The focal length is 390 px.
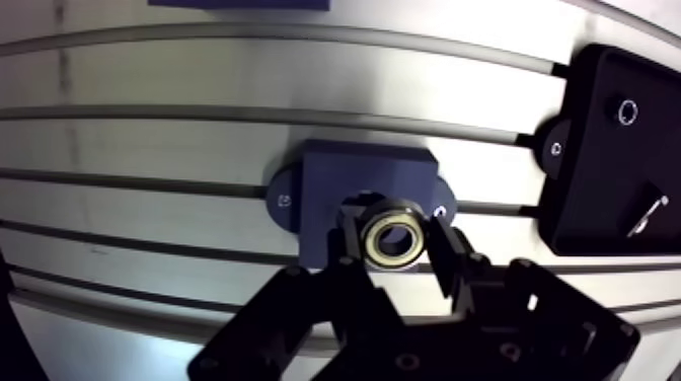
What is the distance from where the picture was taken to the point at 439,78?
0.212 metres

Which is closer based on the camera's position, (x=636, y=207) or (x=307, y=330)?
(x=307, y=330)

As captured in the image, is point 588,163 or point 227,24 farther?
point 588,163

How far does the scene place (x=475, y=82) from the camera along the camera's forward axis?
0.695 feet

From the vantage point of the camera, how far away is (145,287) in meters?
0.279

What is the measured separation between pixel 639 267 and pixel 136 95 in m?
0.437

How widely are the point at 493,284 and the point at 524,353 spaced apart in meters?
0.034

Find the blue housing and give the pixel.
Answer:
[334,182]

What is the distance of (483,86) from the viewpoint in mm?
212

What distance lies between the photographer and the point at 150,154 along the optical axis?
233 millimetres

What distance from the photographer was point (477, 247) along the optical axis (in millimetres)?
259

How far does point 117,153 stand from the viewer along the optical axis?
233 millimetres

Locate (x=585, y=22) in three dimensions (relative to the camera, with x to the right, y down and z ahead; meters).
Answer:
(0.166, -0.110, 0.191)

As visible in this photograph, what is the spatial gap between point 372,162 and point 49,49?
0.230m

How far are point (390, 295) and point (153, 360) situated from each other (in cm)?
21.3

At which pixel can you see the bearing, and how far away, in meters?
[393,233], 0.178 meters

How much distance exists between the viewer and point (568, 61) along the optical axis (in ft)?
0.663

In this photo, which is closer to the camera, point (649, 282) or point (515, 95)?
point (515, 95)

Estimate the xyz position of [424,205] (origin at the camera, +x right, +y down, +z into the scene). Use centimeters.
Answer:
(5.6, 0.6, 21.7)
